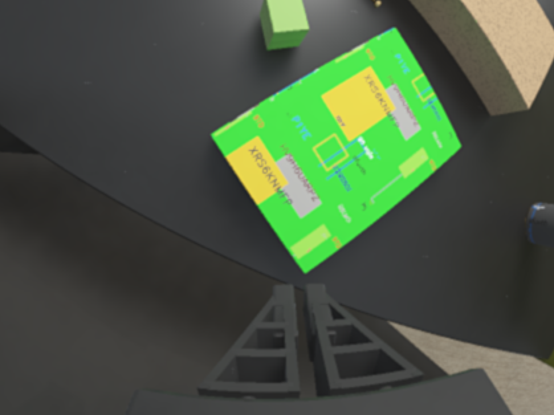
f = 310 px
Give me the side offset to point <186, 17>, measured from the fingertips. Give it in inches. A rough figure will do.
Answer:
left: 3
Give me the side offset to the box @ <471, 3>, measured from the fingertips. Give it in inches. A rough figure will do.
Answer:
right: 7
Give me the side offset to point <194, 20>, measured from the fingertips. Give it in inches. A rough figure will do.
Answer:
left: 3
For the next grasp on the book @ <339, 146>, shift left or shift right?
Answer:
right
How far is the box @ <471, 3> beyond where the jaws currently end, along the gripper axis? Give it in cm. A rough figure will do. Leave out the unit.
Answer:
14
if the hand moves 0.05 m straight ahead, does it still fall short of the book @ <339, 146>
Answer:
yes
